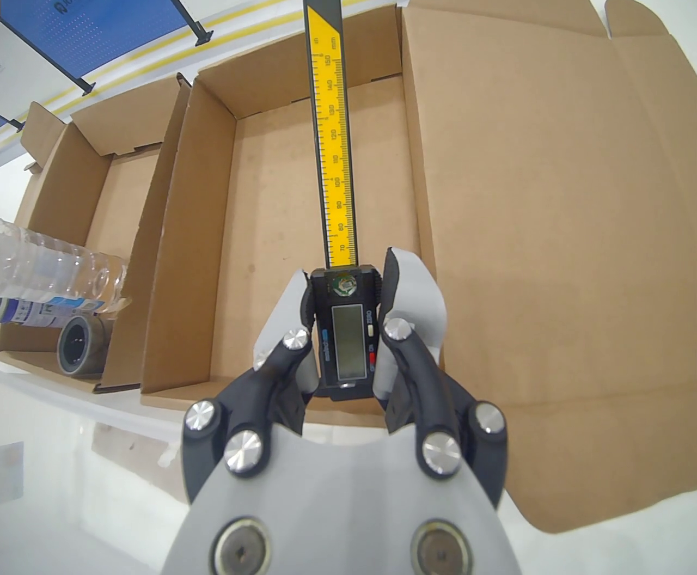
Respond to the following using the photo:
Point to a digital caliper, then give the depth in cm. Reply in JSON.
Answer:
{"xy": [332, 152], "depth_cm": 11.0}

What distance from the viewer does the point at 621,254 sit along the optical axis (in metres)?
0.154

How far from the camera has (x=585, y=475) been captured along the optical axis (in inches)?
4.40

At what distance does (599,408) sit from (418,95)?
220 mm

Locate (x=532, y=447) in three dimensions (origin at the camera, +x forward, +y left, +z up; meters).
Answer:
(0.120, -0.089, -0.082)

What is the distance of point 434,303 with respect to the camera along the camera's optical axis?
0.094m

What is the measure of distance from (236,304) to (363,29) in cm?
28.3

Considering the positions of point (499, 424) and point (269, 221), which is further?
point (269, 221)

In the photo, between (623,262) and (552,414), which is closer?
(552,414)

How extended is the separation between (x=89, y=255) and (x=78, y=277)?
2.9 centimetres

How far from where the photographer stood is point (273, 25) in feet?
5.439

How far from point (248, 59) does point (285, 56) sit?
0.037 m

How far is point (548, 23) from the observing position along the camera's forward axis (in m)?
0.209

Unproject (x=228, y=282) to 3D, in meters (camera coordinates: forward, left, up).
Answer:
(0.263, 0.122, -0.006)

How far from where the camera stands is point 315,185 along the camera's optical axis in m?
0.262

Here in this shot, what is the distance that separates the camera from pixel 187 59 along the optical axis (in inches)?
71.78

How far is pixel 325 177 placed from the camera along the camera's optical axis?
11.2cm

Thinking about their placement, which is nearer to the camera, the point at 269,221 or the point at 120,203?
the point at 269,221
